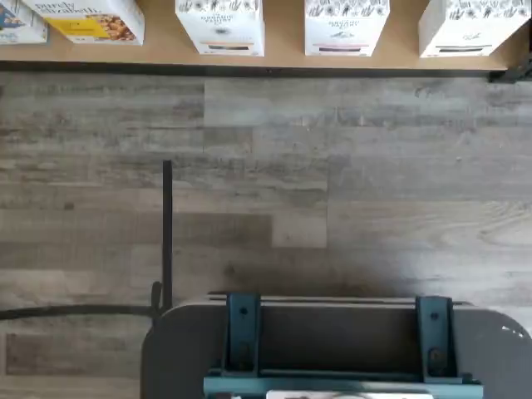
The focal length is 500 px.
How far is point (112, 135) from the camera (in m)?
1.00
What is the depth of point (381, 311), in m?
0.64
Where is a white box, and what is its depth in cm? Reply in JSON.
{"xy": [221, 22], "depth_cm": 77.5}
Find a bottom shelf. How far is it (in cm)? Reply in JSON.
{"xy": [283, 51], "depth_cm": 91.4}
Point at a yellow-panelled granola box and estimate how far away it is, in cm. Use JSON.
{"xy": [87, 18], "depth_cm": 81.2}
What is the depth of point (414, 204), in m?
0.96
